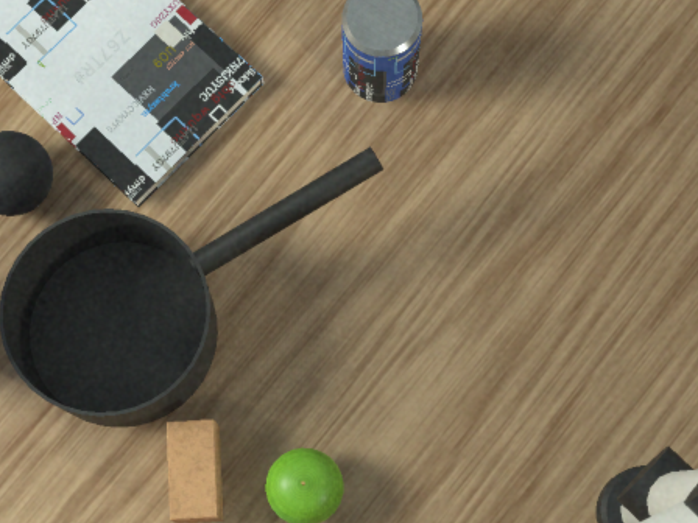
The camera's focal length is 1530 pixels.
The can at (380, 41) is how far from the camera? 125 cm
What is the distance between the can at (380, 41) and the pot at (133, 304), measured point to point? 31 cm
Estimate the distance that separates the surface at (178, 35) and the surface at (169, 391). 34 cm
